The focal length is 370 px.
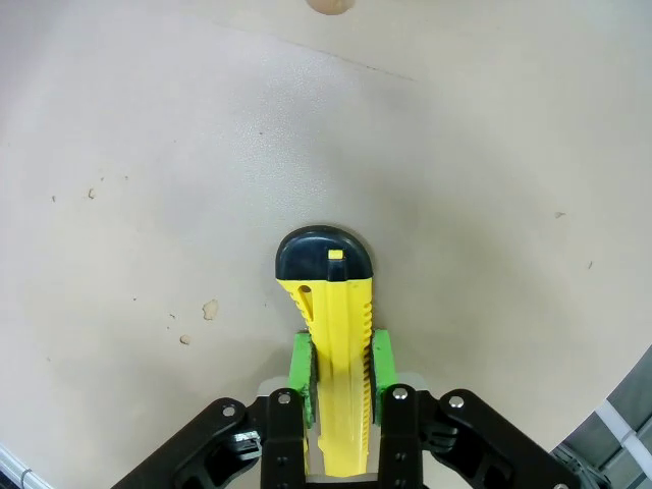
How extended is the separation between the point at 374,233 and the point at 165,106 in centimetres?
10.3

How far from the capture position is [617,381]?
17.2 cm

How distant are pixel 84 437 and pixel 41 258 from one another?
0.432ft

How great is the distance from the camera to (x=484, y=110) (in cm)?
13.5

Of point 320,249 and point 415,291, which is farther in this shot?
point 415,291

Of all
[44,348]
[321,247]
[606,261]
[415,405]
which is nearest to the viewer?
[415,405]

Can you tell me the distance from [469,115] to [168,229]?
136mm

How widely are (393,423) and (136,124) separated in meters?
0.150

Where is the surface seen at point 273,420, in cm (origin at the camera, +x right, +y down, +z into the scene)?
(-1.5, 4.7, 9.4)

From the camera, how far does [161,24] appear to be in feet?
0.415

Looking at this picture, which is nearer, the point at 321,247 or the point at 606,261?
the point at 321,247

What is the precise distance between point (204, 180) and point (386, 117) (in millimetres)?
78

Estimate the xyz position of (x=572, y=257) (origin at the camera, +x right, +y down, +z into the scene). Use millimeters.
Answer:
(118, 2, 150)

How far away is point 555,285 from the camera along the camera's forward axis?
0.154m

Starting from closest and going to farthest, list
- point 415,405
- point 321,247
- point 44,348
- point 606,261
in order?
point 415,405, point 321,247, point 606,261, point 44,348

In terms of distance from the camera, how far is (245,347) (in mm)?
166

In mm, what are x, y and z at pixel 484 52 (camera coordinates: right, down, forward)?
(66, -83, 128)

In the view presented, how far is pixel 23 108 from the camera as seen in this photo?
0.443 ft

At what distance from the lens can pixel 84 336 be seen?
16.9cm

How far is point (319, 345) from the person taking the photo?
13.4 centimetres

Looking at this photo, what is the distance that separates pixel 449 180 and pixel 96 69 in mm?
165

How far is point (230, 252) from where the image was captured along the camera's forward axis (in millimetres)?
153

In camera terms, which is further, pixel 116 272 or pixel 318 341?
pixel 116 272
